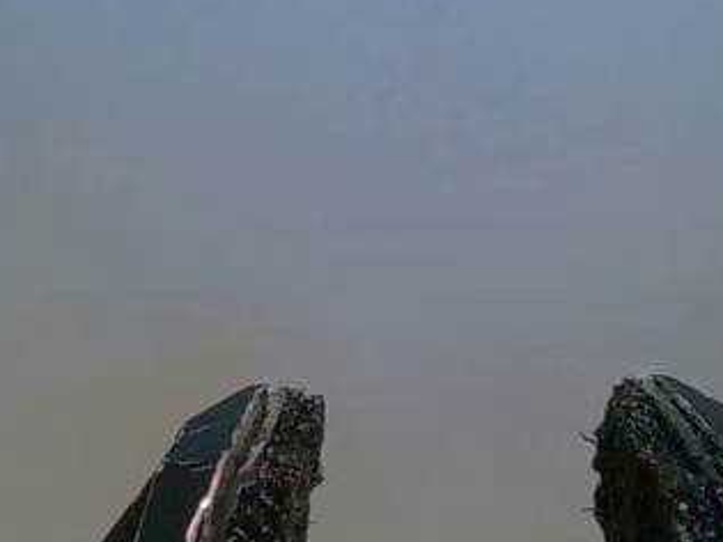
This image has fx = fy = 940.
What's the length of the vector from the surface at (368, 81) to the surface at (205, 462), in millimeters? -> Around 453 millimetres, point to point.
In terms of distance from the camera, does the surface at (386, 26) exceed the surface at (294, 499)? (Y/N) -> Y
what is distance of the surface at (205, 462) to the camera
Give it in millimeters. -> It's roughly 87 millimetres from the lens.
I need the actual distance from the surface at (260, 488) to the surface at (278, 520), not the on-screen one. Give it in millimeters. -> It's about 5 millimetres.
